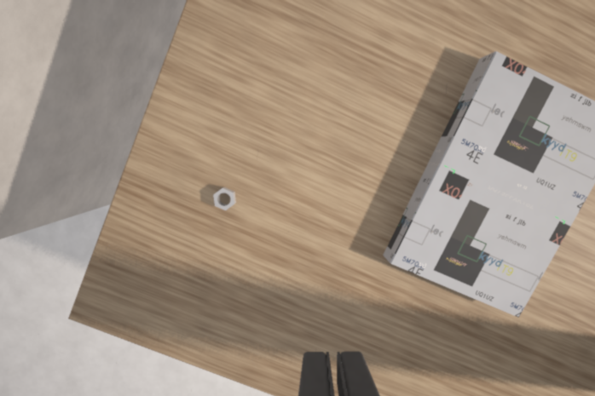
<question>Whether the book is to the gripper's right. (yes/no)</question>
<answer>Yes</answer>
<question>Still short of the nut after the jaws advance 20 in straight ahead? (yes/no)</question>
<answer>No</answer>
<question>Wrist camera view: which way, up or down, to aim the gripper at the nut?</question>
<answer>Up</answer>
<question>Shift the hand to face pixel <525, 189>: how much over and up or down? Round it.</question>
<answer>Right 8 in / up 1 in</answer>
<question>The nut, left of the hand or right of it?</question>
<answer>Left</answer>
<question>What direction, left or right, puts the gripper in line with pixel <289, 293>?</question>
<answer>Left</answer>
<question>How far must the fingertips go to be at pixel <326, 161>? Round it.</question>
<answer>10 in</answer>
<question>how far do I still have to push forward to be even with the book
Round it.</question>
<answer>9 in</answer>
